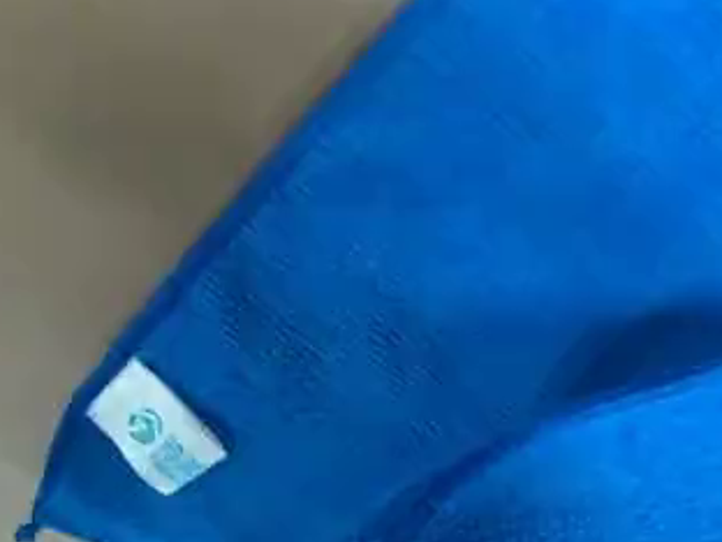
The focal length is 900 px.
**How long is the tag seen at <153, 429>, measured along its longest visible side? I need it in metres. A rough figure will do. Format: JSON**
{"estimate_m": 0.03}

**Between the tag seen at <153, 429> and the blue towel seen at <621, 353>, what's the distance? I need it in metres. A rough figure will do. Format: JSON**
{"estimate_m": 0.12}

